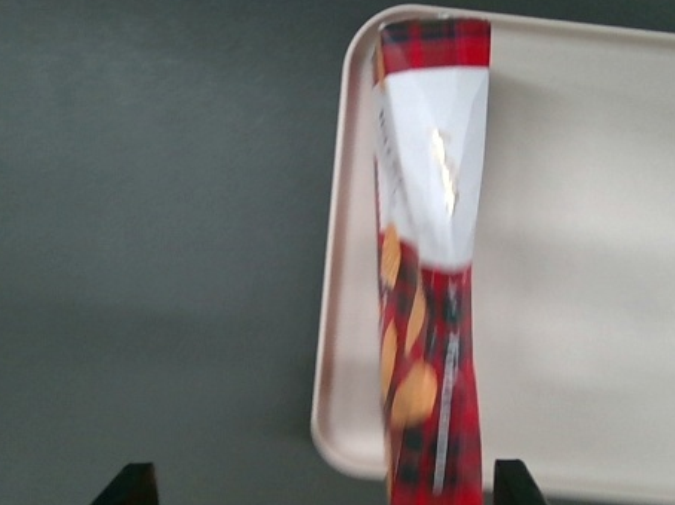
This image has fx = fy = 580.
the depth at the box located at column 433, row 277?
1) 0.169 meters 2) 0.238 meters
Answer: 2
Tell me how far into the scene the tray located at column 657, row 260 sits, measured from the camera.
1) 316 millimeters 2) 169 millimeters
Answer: 1
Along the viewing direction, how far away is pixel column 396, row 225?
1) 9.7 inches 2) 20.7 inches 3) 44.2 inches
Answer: 1
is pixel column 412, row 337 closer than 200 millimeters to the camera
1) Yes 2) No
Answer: 2
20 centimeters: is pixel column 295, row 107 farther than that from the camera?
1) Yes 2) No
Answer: 1
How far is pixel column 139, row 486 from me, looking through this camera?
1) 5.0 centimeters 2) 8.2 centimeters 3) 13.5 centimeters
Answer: 3
